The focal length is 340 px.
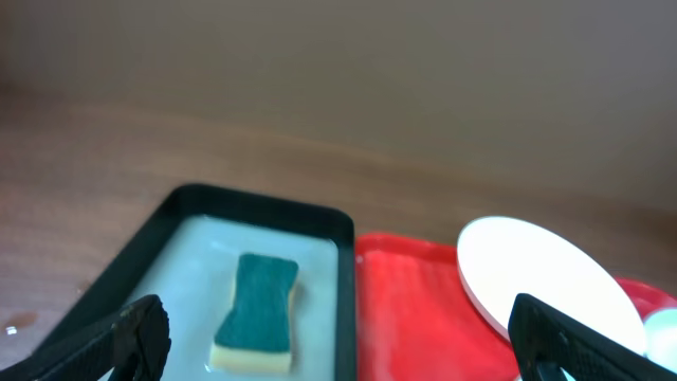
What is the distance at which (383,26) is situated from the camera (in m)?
0.524

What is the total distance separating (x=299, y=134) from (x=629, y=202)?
66.3 cm

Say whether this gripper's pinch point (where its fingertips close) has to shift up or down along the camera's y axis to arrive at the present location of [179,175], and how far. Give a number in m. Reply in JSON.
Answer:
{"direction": "up", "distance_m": 0.055}

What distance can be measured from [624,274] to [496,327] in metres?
0.276

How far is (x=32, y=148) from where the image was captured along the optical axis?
0.427 metres

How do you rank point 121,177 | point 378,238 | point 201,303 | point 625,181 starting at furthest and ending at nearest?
point 625,181 > point 121,177 > point 378,238 > point 201,303

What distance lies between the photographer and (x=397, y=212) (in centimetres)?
47.3

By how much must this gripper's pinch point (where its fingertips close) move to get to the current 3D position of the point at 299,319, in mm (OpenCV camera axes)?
(-32, 73, 193)

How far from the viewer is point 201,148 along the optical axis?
0.515 m

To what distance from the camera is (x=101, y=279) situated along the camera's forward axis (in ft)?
0.779

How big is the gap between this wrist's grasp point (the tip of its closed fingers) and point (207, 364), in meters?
0.194

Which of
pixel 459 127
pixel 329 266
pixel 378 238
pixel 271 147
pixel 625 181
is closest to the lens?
pixel 329 266

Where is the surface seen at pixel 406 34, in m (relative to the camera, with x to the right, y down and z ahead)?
(0.105, -0.243, 0.528)

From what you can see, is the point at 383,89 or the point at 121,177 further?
the point at 383,89

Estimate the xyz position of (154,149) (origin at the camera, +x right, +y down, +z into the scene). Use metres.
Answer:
(-0.261, -0.059, 0.485)

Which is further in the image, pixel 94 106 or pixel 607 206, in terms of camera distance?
pixel 607 206

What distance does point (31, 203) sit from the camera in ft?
1.134

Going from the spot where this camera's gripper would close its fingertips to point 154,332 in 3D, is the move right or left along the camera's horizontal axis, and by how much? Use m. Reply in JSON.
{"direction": "left", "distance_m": 0.047}

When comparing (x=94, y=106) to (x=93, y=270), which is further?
(x=94, y=106)

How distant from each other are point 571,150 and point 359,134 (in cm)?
39.0

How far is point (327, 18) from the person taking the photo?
20.45 inches

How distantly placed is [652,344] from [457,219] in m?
0.235

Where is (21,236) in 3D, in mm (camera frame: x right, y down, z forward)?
(-286, 41, 307)

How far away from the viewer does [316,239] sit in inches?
14.91

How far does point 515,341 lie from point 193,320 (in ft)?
0.809

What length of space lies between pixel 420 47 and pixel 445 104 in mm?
105

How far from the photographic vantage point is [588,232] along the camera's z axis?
1.757 ft
